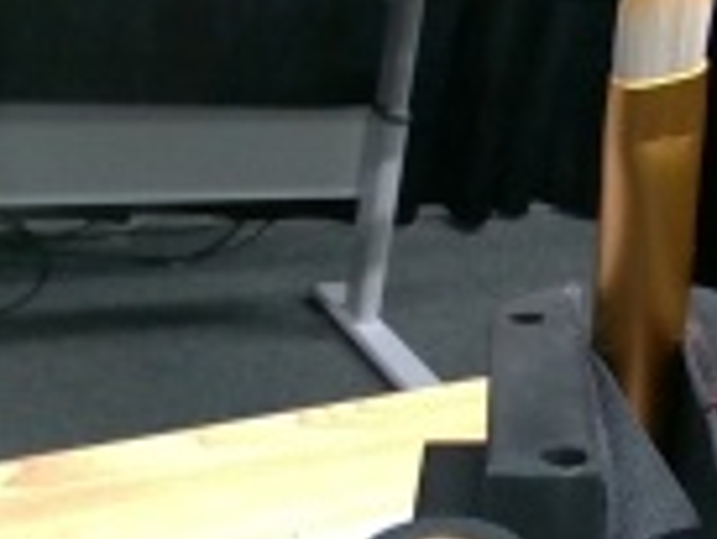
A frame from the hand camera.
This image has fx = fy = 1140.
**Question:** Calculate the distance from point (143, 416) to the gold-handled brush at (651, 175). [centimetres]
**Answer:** 162.9 cm.

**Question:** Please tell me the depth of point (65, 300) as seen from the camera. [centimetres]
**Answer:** 194.3 cm.

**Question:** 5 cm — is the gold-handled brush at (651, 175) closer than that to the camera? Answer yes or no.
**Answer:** No.

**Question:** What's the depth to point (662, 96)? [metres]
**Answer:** 0.092 m.

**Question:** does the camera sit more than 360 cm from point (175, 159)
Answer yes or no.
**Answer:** No.

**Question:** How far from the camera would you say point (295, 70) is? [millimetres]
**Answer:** 1807 mm.

